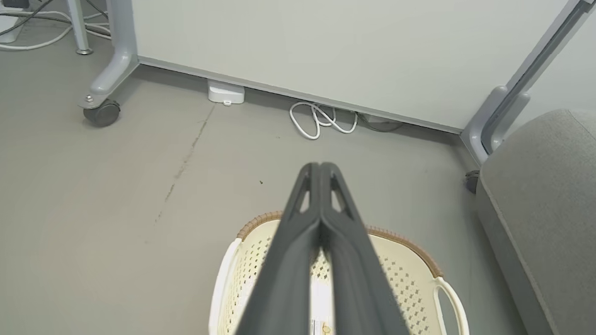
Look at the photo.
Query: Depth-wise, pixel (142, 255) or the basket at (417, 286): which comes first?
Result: basket at (417, 286)
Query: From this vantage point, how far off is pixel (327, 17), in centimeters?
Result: 67.8
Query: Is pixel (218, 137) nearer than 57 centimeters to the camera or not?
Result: nope
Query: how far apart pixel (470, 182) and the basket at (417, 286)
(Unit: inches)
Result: 19.3
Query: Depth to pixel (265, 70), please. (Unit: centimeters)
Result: 78.5
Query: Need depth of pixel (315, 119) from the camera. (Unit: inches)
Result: 34.6
